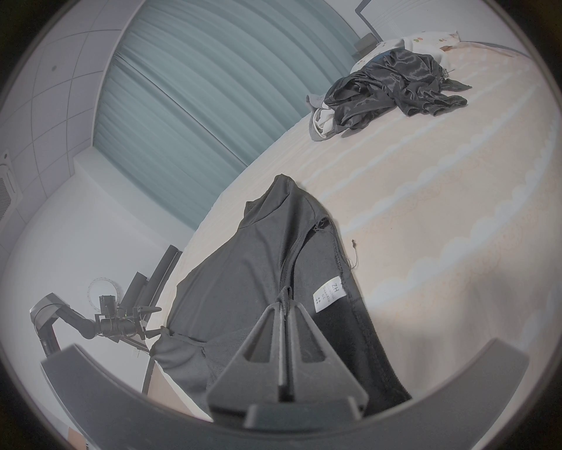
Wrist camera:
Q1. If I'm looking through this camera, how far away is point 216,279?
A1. 0.301 metres

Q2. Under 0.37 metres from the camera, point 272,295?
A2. Yes

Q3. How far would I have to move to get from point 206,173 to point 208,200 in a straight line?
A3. 0.438 metres

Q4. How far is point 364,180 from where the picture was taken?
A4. 0.178 metres

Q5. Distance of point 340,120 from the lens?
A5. 0.275 metres

